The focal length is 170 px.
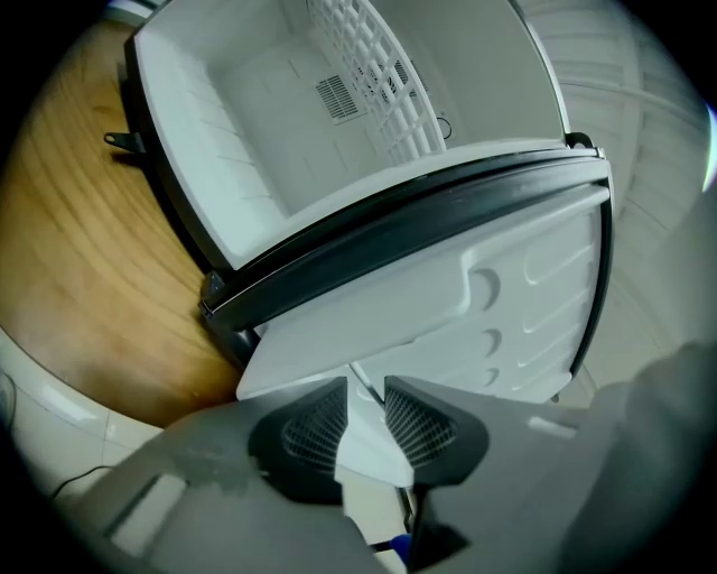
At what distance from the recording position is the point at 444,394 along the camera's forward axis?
71 millimetres

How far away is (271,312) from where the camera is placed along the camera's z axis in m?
0.11

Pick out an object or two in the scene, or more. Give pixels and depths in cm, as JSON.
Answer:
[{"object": "door", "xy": [448, 302], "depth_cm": 5.9}]

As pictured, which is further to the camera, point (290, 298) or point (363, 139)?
point (363, 139)

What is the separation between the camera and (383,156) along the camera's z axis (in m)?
0.26

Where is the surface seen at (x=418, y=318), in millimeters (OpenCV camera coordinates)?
(20, 10, 60)

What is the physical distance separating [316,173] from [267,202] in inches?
4.44

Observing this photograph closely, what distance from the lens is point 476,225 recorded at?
0.287ft

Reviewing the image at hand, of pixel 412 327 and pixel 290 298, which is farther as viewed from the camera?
pixel 290 298

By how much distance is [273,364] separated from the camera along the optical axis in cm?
7.4

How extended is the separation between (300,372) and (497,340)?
16.7 centimetres

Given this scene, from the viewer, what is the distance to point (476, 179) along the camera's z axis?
0.268 ft

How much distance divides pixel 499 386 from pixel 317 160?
0.45m

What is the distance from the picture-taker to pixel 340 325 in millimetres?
77

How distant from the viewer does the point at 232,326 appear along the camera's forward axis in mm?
108

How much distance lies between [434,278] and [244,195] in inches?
9.21

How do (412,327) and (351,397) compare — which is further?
(351,397)

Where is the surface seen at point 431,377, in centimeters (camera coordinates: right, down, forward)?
(6.5, 8.2, 14.5)
